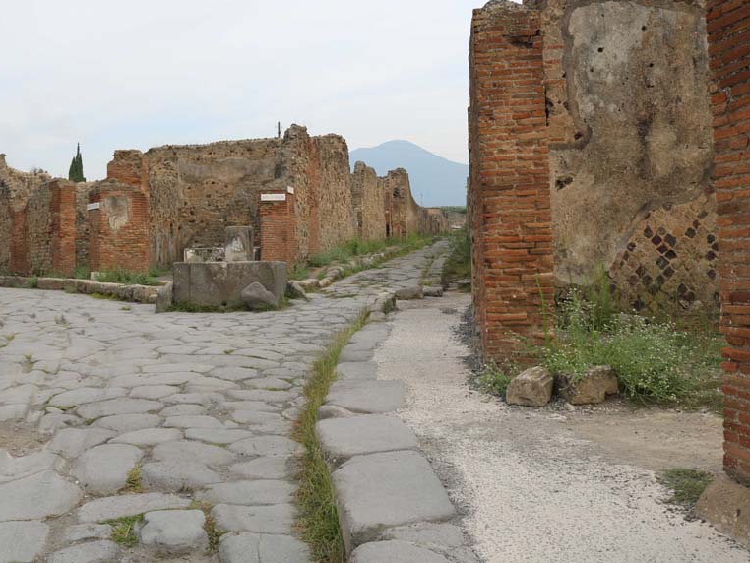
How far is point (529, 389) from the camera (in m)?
3.514
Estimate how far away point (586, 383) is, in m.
3.424
